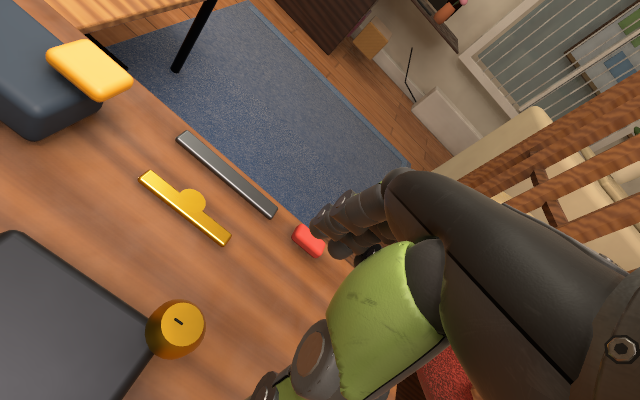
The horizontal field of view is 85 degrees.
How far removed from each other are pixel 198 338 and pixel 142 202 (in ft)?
0.569

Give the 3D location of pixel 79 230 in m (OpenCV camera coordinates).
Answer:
(-0.220, 0.028, 0.320)

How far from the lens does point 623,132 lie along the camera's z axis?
3179 millimetres

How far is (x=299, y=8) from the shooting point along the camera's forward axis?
2699mm

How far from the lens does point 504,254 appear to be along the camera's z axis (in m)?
0.071

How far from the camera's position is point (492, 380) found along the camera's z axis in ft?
0.207

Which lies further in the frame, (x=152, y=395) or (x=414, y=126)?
(x=414, y=126)

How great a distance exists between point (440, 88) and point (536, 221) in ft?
12.755

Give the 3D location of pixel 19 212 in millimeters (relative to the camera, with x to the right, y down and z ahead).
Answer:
(-256, 11, 297)

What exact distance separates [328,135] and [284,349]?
1904mm

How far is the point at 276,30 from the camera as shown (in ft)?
8.061

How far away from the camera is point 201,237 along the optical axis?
1.300ft

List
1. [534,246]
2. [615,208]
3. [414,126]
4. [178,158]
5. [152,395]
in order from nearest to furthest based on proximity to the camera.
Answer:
[534,246] → [152,395] → [178,158] → [615,208] → [414,126]

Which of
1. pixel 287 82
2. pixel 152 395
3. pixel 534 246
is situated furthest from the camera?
pixel 287 82

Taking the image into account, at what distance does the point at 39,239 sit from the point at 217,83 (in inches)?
63.69

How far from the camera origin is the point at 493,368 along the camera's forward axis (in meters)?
0.063

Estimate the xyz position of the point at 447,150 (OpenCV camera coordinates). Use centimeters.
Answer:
(131.4, -51.0, 359.6)

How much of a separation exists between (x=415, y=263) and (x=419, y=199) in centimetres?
2.6

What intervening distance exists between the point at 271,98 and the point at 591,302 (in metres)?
2.063

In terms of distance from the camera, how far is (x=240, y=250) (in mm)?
421

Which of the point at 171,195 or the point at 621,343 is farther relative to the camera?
the point at 171,195

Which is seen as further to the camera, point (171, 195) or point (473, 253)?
point (171, 195)

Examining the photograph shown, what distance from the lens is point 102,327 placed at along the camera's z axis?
0.252m
